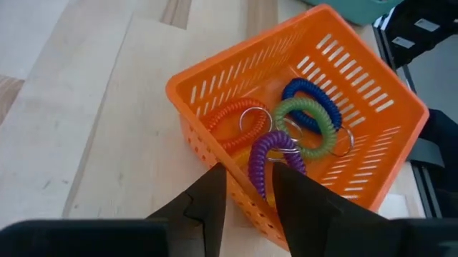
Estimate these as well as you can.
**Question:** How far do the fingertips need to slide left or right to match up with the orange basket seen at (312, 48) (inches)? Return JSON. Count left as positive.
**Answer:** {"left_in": -2.3}

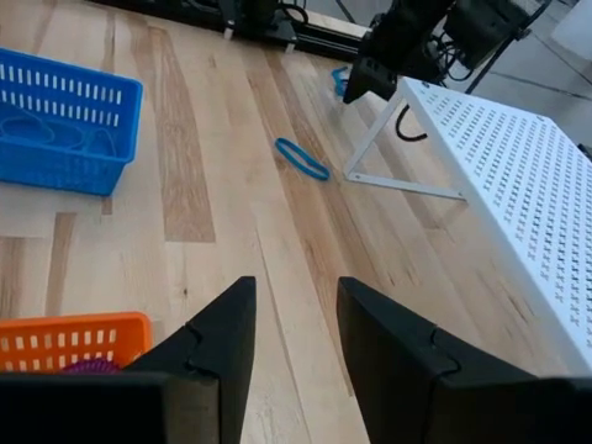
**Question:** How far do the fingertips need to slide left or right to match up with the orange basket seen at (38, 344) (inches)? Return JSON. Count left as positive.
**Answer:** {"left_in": 5.4}

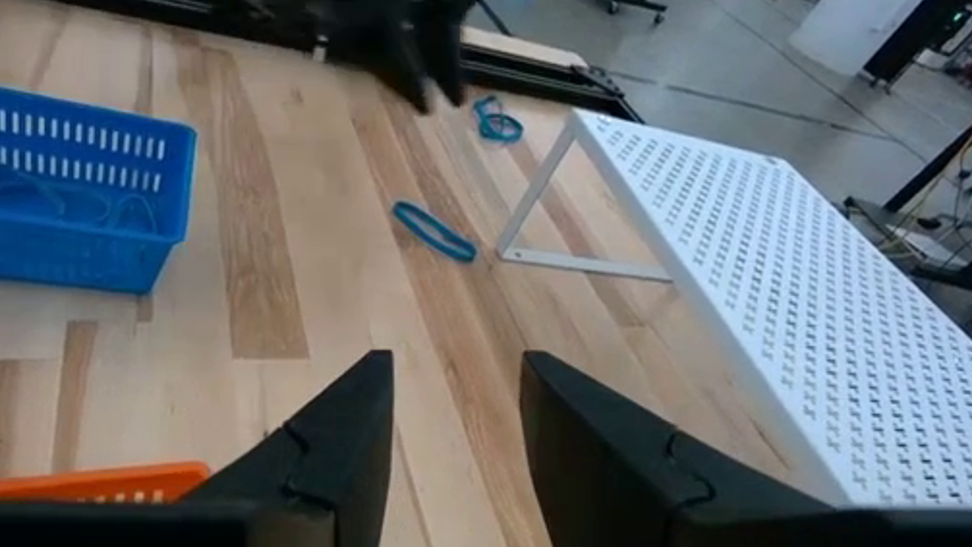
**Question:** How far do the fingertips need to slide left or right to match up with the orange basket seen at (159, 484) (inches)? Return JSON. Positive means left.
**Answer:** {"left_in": 4.1}

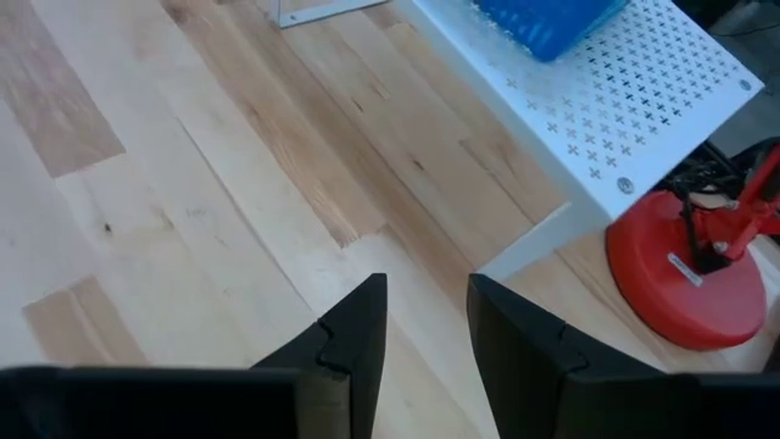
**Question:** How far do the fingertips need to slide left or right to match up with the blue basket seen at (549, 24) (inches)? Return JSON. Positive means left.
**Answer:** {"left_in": -2.9}

